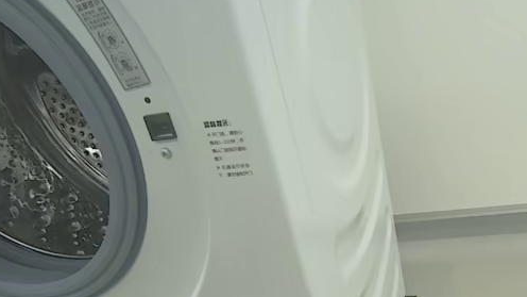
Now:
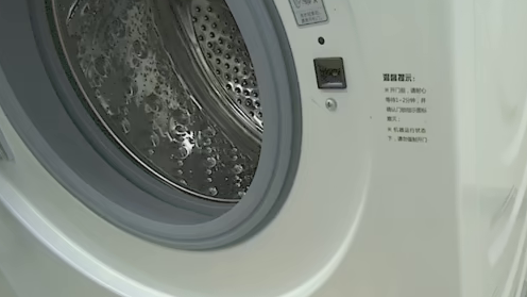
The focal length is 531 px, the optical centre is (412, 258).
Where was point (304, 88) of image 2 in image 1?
[140, 142]
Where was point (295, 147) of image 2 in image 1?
[141, 196]
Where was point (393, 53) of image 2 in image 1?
[208, 104]
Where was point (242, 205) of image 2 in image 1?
[100, 256]
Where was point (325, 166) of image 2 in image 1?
[172, 208]
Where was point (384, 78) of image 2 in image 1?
[204, 125]
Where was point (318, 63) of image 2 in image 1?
[147, 119]
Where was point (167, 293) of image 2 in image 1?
out of view
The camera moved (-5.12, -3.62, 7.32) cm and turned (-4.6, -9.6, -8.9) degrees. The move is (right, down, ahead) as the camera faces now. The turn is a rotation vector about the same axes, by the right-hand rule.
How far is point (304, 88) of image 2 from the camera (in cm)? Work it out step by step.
Same point in image 1: (140, 142)
Lens distortion: small
Without the rotation = (140, 142) rotated by (4.6, 9.6, 8.9) degrees = (262, 73)
Parallax in x = 262 − 304 = -42 px
Pixels from centre = 262 − 412 = -150 px
Depth = (focal length × move right − pixels from centre × move ahead) / parallax = (531 × (-5.12) − (-150) × 7.32) / (-42) = (-2718.72 − (-1098)) / (-42) = -1620.72 / (-42) = 38.6 cm
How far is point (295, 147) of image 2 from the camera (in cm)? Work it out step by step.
Same point in image 1: (141, 196)
Lens distortion: small
Without the rotation = (141, 196) rotated by (4.6, 9.6, 8.9) degrees = (257, 125)
Parallax in x = 257 − 295 = -38 px
Pixels from centre = 257 − 412 = -155 px
Depth = (focal length × move right − pixels from centre × move ahead) / parallax = (531 × (-5.12) − (-155) × 7.32) / (-38) = (-2718.72 − (-1134.6)) / (-38) = -1584.12 / (-38) = 41.7 cm
